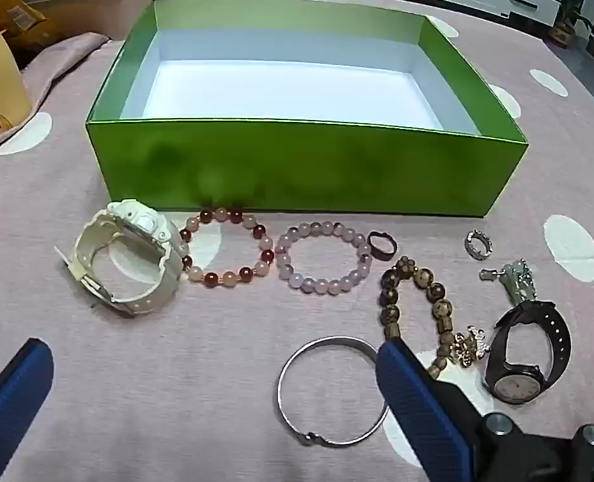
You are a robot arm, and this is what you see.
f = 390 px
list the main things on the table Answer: open box, two watches, bracelets, rings, small charms
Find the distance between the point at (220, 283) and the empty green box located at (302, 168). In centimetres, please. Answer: Between the point at (220, 283) and the empty green box located at (302, 168), the distance is 8.3 centimetres.
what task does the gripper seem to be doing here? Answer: probably putting jewelry into the box
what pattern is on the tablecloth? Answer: It has large white dots on a pale pinkish background.
